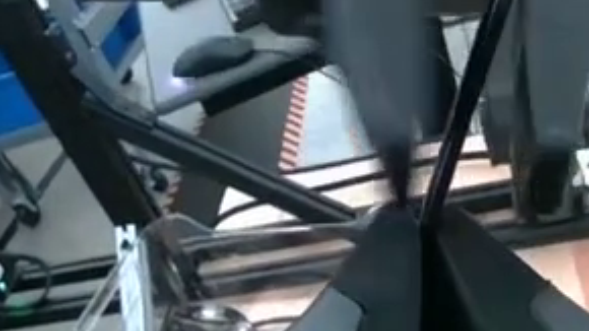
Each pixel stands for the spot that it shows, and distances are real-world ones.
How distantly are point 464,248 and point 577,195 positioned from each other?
20.44 inches

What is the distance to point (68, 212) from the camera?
2708mm

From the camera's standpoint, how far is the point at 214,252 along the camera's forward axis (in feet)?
2.227

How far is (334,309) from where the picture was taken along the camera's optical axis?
0.230 feet

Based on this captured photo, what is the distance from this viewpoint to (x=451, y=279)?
8.0cm

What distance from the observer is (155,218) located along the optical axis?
24.27 inches

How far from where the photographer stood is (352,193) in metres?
0.692

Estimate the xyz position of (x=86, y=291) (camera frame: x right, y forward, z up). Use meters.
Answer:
(-0.218, 0.726, -0.132)

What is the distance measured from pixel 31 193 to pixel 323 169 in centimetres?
235.3

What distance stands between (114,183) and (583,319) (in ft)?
1.795

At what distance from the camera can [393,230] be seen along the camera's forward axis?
0.093 meters

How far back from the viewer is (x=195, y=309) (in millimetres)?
631

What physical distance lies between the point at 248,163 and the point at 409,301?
49.6 cm

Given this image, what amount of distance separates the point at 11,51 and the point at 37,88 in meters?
0.033

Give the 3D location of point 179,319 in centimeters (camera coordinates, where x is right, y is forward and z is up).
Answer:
(-10.3, 62.5, -14.1)

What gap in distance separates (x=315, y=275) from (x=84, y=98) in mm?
258

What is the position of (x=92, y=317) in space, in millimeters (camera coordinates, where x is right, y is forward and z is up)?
(-181, 620, -137)

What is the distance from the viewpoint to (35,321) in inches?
29.09
